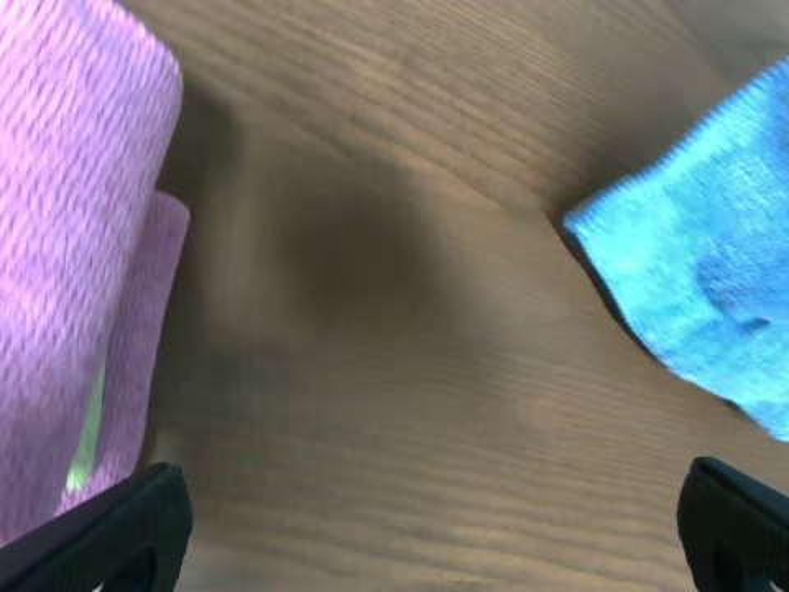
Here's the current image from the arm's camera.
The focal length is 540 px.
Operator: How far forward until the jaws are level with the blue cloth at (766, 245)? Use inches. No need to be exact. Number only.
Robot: 6
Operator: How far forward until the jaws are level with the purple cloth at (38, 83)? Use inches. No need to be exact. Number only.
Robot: 2
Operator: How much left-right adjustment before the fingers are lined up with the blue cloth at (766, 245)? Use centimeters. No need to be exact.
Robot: right 16
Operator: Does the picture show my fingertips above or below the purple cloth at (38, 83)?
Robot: below
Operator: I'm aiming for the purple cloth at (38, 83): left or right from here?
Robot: left
